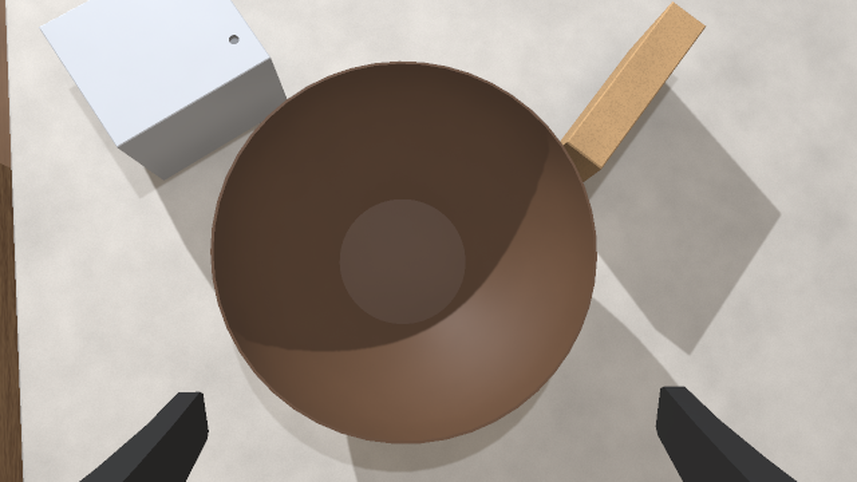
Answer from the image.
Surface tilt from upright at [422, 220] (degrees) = 90
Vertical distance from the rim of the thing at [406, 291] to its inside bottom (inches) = 3
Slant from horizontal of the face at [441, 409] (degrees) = 59
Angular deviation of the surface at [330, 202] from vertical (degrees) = 48
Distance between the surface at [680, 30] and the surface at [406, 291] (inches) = 8
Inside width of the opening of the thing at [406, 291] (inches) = 7
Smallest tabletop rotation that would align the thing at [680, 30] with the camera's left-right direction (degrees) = 53
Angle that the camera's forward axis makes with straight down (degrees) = 10
